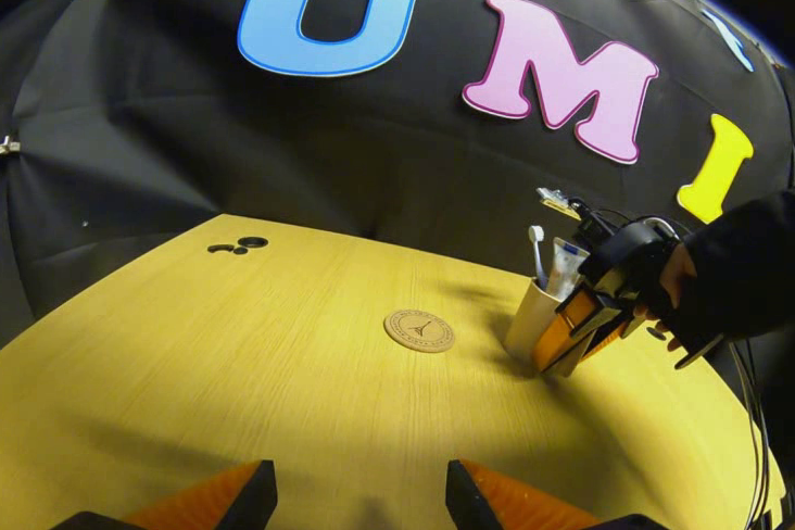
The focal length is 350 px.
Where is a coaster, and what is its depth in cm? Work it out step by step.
Pixel: (417, 329)
Endpoints: (386, 319), (453, 342)
Apparent size = sqrt((453 - 386)**2 + (342 - 319)**2) = 71 px
Real size ~ 8.5 cm
Depth = focal length * real size / apparent size = 350 * 8.5 / 71 = 41.9 cm
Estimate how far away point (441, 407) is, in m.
0.30
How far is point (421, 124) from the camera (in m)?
0.48
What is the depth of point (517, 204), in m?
0.56
